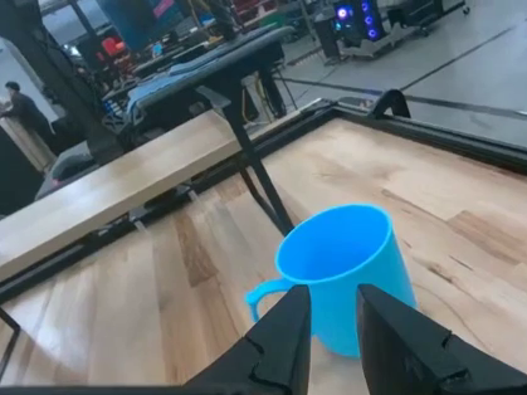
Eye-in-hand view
The forward distance from the fingertips along the gripper's axis to the blue mug at (337, 252) is 20.4 centimetres.
The handle at (262, 291) lies ahead of the gripper tips, along the gripper axis, by 16.5 centimetres.
Seen from the wrist camera, the handle at (262, 291) is offset from the fingertips by 3.3 centimetres to the left.
